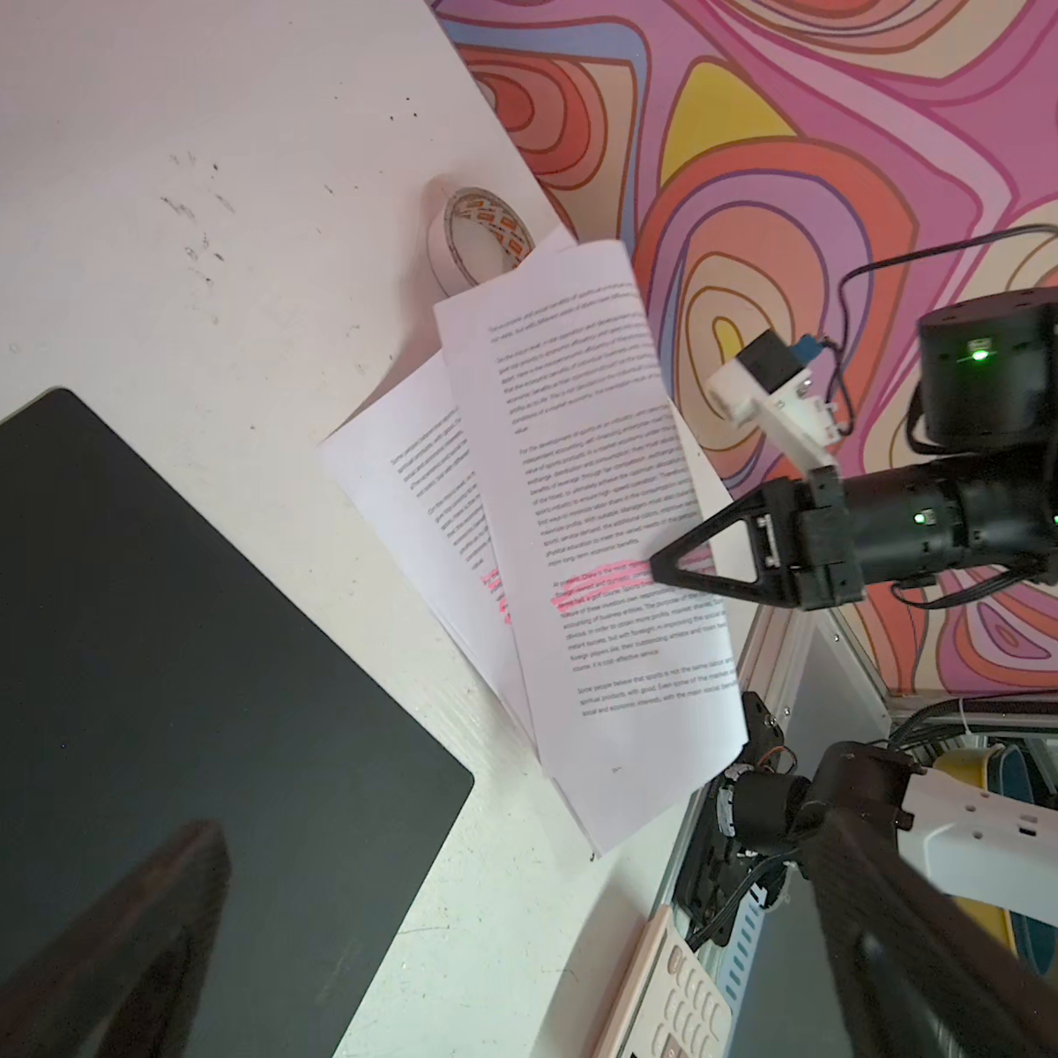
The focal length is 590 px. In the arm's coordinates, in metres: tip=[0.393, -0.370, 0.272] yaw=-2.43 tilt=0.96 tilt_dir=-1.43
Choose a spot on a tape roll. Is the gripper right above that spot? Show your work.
Tape roll: pixel (479, 233)
Spot straight below the gripper: (183, 767)
Error right in the image ≈ 0.149 m
Error up in the image ≈ 0.350 m
Image right, in the arm's axes = (cos(yaw), sin(yaw)) = (cos(-2.43), sin(-2.43)) = (-0.757, -0.653)
Image up, in the arm's axes = (-sin(yaw), cos(yaw)) = (0.653, -0.757)
Move = error right * image right + error up * image up = 0.149 * (-0.757, -0.653) + 0.350 * (0.653, -0.757) = (0.116, -0.362) m
Goal = tip + move = (0.393, -0.370) + (0.116, -0.362) = (0.509, -0.732) m
Distance to move = sqrt(0.116^2 + (-0.362)^2) = 0.380 m
Lined up (within 0.02 m)? 0.380 >= 0.02, so no
